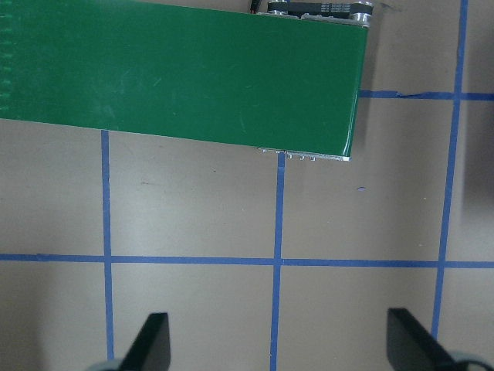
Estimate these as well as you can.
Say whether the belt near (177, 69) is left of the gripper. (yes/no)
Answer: Yes.
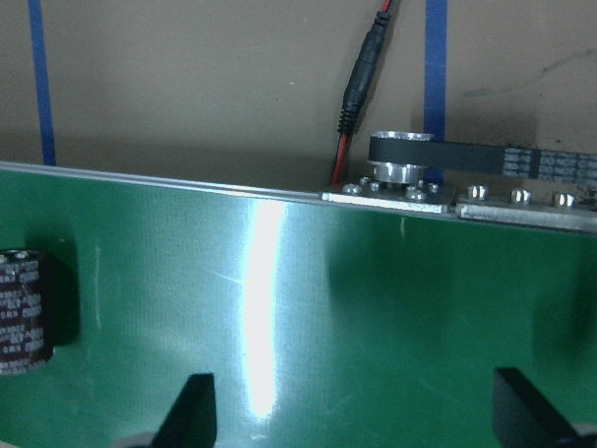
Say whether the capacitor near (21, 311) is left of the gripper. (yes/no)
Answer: Yes.
